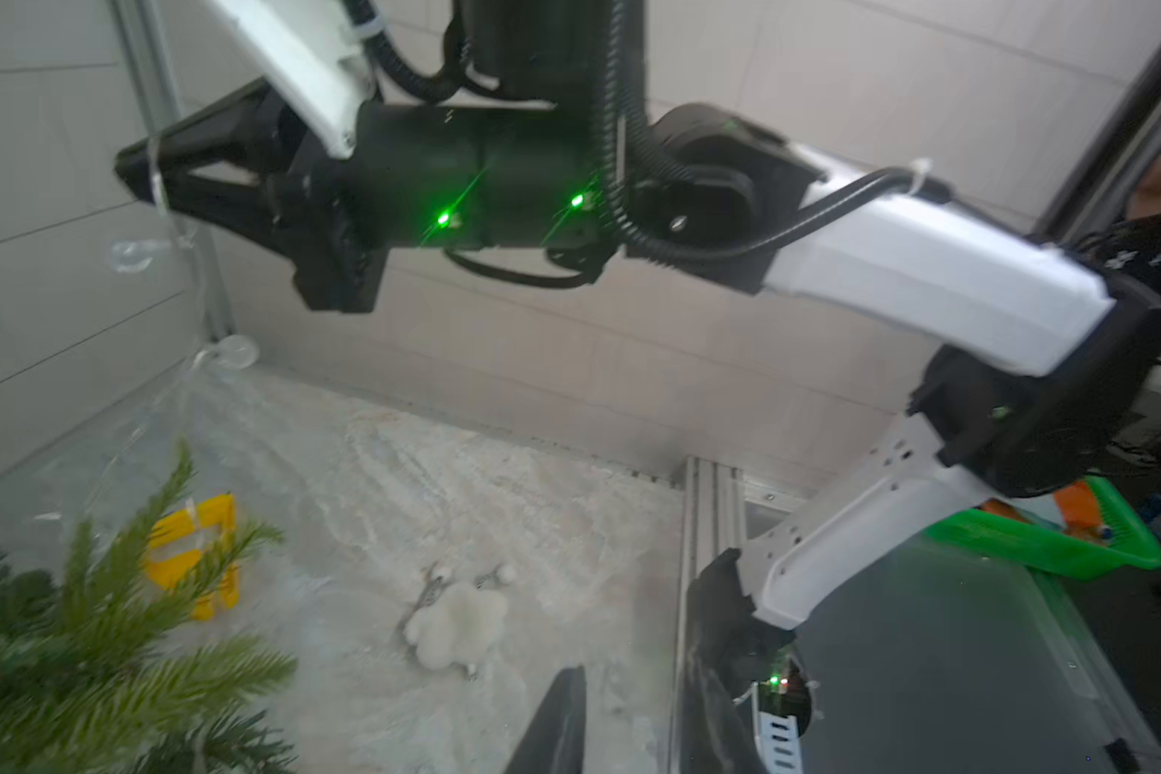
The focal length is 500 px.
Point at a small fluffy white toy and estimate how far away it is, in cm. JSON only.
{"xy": [452, 629], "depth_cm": 47.9}
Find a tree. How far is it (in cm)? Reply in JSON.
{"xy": [59, 694], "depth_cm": 17.3}
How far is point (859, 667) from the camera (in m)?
0.579
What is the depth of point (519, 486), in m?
0.668
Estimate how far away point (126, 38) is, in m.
0.514
